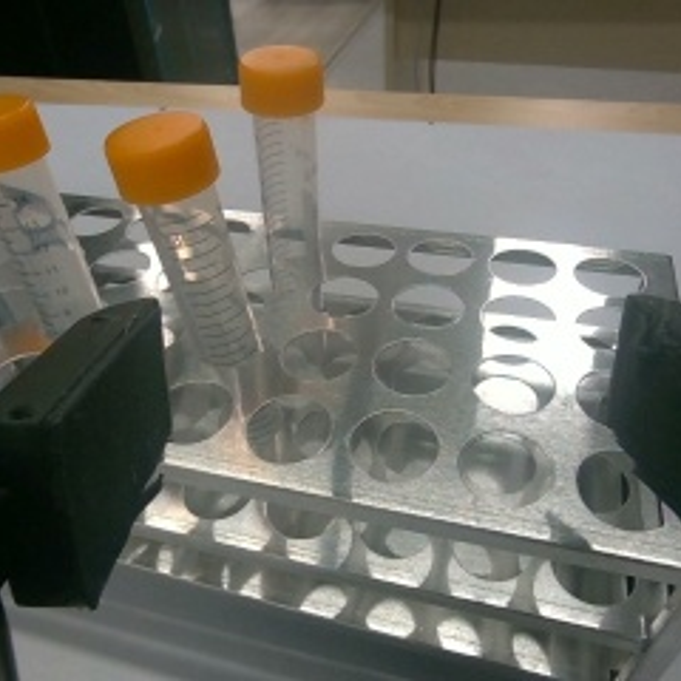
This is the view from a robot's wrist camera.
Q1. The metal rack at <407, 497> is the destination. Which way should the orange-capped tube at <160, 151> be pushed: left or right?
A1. right

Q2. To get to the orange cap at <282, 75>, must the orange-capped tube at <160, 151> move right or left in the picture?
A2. right

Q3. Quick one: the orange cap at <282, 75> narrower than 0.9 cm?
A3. no

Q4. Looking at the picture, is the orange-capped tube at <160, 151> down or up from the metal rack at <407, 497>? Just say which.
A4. up

